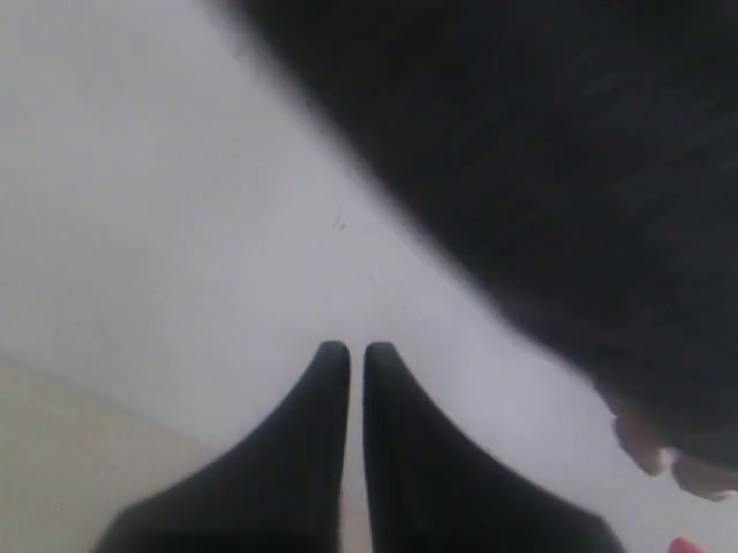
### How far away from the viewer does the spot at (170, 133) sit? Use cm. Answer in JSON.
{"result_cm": 57.4}

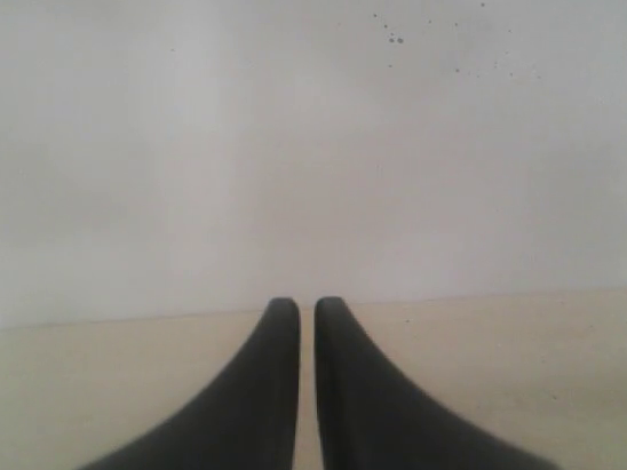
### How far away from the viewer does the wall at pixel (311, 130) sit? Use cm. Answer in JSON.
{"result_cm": 60.5}

